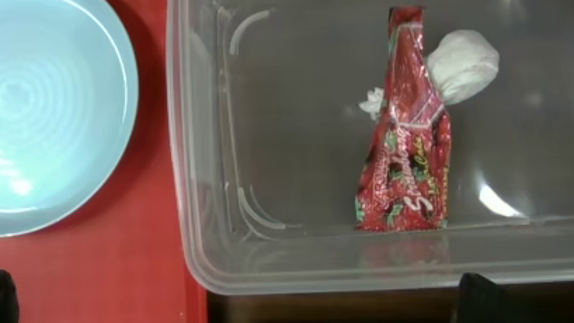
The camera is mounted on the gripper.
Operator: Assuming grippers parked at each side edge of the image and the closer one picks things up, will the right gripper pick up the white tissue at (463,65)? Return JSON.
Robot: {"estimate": "yes"}
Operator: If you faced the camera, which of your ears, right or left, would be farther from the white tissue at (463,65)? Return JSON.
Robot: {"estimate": "right"}
